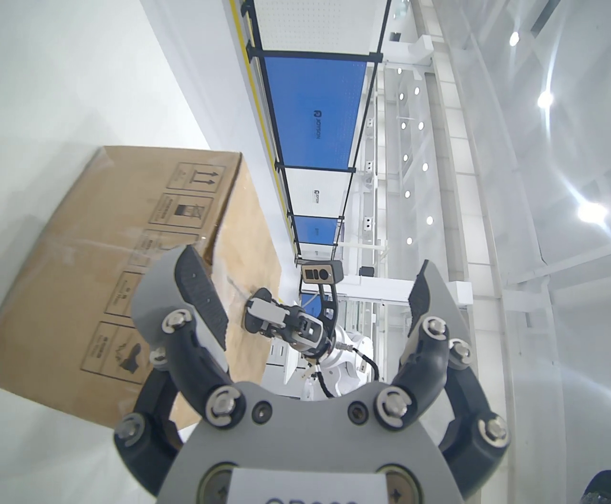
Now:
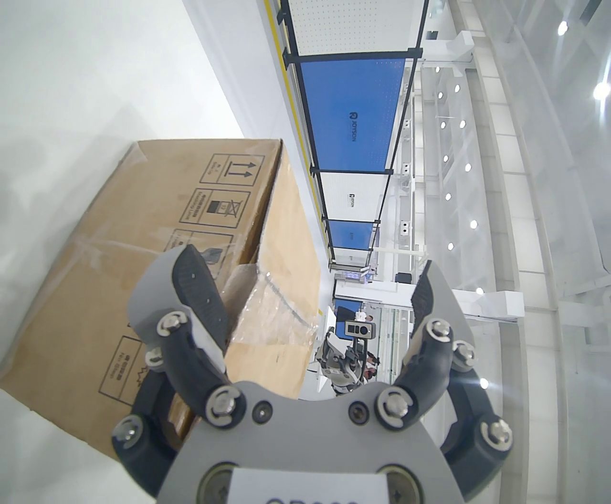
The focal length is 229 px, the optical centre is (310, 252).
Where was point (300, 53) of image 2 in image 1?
[264, 48]
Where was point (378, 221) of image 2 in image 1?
[342, 217]
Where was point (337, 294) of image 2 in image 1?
[303, 288]
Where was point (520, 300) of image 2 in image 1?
[469, 289]
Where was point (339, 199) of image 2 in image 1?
[304, 195]
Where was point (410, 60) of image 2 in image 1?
[372, 63]
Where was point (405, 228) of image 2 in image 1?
[368, 223]
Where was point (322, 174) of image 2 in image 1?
[287, 170]
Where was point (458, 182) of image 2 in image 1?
[417, 180]
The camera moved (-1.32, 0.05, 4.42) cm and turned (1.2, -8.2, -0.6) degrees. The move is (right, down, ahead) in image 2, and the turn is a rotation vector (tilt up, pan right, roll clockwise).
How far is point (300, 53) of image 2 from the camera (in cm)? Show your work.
Match in image 1: (264, 48)
Lens distortion: too large to triangulate
Depth ≈ 194.6 cm
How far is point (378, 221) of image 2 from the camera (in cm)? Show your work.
Match in image 1: (342, 217)
Lens distortion: small
With the camera's turn undone = (342, 217) rotated by (-1.2, 8.2, 0.6) degrees = (377, 221)
Parallax in x = 377 - 378 = -1 px, too small to triangulate
Depth ≈ 429.5 cm
